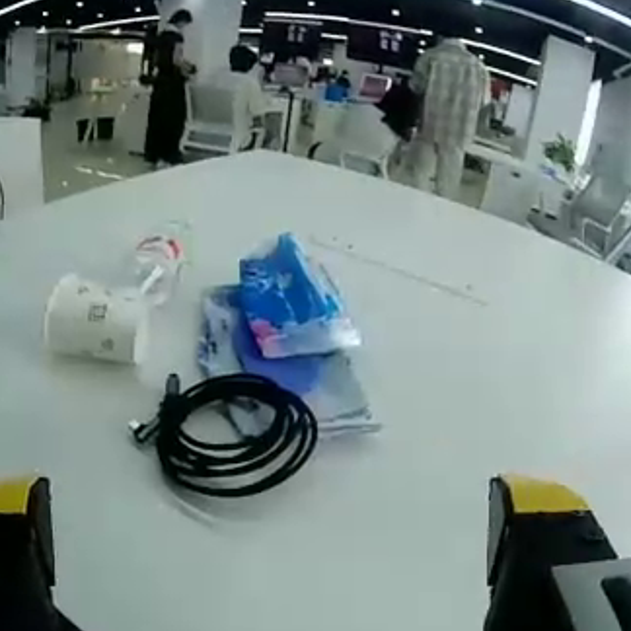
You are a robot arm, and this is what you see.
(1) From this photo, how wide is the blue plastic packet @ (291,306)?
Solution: 3.5 inches
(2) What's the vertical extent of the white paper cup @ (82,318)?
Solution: 2.4 inches
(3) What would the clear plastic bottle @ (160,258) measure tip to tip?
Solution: 3.5 inches
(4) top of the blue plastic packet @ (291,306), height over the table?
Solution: 2.5 inches
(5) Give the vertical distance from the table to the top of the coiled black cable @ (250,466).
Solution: 1.2 inches
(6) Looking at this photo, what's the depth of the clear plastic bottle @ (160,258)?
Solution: 16.6 inches
